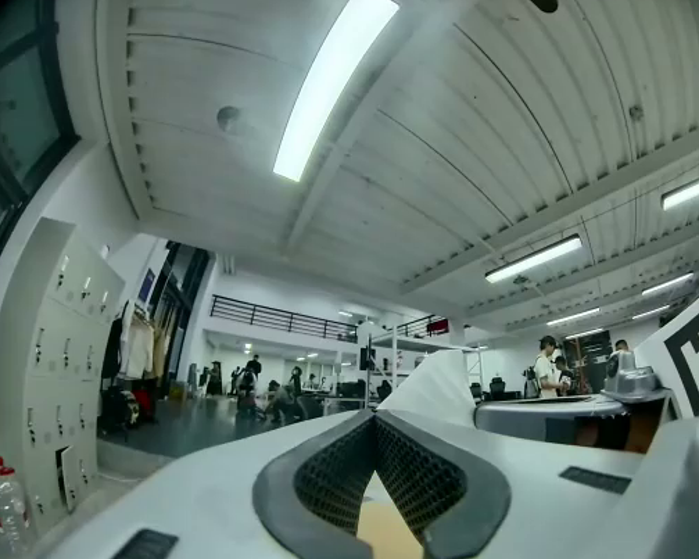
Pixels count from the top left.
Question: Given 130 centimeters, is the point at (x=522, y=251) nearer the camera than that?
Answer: No

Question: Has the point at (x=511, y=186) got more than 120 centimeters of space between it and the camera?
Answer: Yes

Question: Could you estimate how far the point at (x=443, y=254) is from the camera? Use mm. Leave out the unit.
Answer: 2480

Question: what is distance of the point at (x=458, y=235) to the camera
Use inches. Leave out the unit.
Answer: 84.1

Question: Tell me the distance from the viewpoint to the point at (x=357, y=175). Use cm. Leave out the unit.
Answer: 168.6

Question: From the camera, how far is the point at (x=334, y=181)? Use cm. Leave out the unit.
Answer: 175.4

